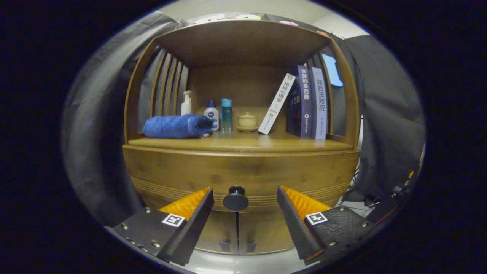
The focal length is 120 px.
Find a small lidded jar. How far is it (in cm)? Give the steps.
Position in the image: (247, 121)
Edge pixels: (238, 121), (256, 122)
Apparent span = sqrt((256 - 238)^2 + (122 - 121)^2) = 18 px
Actual span ≈ 6.7 cm
Depth = focal length * actual span / apparent span = 120 * 6.7 / 18 = 44.7 cm
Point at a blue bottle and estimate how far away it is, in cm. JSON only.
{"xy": [226, 114], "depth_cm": 44.9}
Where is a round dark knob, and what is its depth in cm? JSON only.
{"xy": [236, 198], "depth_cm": 16.1}
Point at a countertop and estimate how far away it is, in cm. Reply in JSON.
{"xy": [243, 144], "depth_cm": 23.3}
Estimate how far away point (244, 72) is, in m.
0.493
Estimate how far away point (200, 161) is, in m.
0.193
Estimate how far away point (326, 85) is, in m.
0.287
